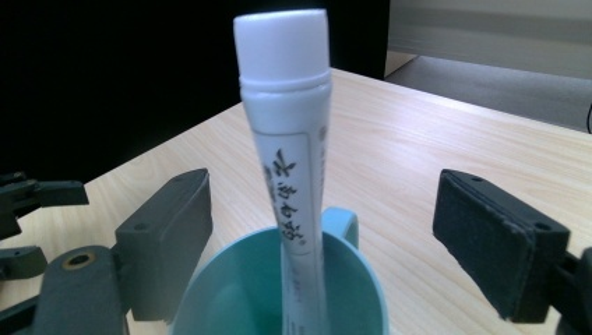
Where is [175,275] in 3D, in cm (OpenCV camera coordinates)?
(-2.9, 2.7, 7.4)

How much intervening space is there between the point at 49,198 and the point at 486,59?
5.017 feet

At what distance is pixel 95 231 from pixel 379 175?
12.22 inches

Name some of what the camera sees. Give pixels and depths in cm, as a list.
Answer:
- teal mug [231,293]: 15.7 cm
- tube [291,189]: 9.3 cm

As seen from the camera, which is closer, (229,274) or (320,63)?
(320,63)

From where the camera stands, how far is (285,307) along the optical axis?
5.03 inches

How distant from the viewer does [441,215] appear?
9.6 cm

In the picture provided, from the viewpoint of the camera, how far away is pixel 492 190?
0.271 ft

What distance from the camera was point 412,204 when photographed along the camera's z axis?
0.270 m

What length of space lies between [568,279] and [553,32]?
4.680 feet

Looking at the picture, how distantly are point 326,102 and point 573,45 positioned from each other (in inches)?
56.20

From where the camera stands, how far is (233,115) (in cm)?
47.1

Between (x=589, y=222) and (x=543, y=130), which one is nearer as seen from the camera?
(x=589, y=222)

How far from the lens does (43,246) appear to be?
327 mm

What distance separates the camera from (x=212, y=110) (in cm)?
80.8

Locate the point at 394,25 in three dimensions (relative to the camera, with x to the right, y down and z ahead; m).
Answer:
(0.499, -0.713, 1.524)

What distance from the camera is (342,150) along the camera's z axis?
0.352 meters
